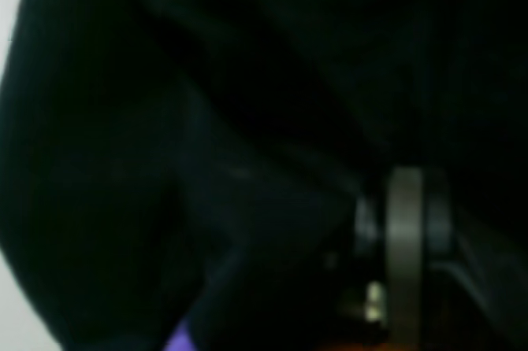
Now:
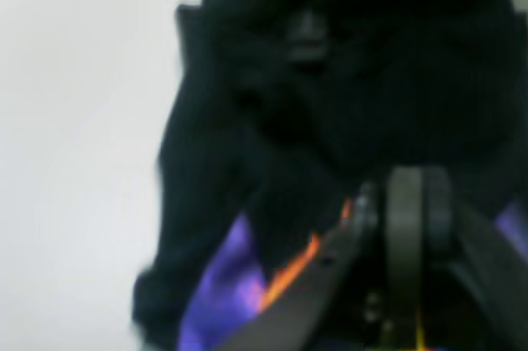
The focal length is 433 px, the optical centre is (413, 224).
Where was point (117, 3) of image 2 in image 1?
out of view
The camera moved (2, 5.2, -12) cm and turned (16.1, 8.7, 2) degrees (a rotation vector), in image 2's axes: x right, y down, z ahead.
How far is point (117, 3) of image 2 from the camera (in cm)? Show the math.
Match in image 1: out of view, so can't triangulate
Depth: about 26.3 cm
